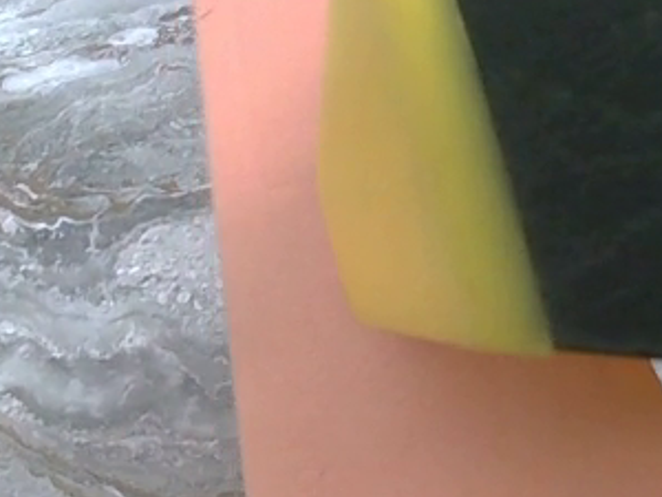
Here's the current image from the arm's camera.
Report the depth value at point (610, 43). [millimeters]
Close to 41 mm.
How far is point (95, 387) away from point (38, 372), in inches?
Somewhere around 0.7 in.
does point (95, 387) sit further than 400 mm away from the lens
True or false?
False
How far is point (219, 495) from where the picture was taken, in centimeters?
20.1 cm from the camera.
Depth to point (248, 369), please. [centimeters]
It's 8.8 cm away.
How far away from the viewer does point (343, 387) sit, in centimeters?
Maybe 8.1 cm.
